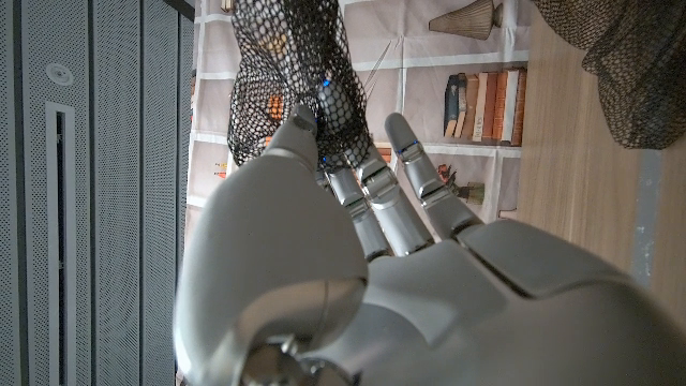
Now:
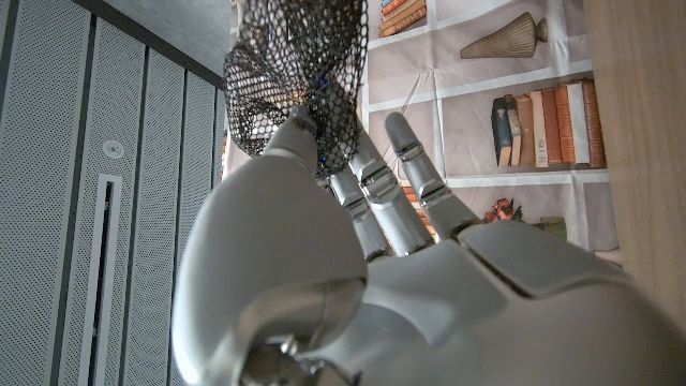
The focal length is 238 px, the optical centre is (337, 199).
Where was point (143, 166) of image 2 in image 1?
[97, 96]
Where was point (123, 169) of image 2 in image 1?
[75, 99]
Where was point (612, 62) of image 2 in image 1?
[539, 58]
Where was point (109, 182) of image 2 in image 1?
[59, 113]
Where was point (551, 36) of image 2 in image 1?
[504, 23]
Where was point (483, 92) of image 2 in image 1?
[442, 67]
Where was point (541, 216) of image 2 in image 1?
[469, 181]
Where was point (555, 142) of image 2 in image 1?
[490, 120]
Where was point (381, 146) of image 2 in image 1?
hidden
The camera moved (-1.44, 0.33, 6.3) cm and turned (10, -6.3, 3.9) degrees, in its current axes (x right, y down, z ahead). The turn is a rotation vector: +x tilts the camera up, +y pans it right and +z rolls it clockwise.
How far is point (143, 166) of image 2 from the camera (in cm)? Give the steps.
In image 1: (97, 96)
Lens distortion: small, but non-square pixels can throw off triangulation
Estimated depth: about 114.2 cm
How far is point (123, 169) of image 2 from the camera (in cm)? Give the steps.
In image 1: (75, 99)
Lens distortion: small, but non-square pixels can throw off triangulation
Estimated depth: about 107.5 cm
